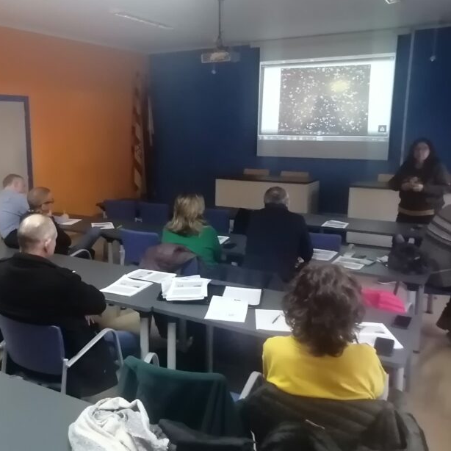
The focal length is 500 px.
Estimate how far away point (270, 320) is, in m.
2.543
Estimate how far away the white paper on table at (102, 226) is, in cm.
499.6
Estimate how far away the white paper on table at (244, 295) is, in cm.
289.5
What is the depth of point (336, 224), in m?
4.816
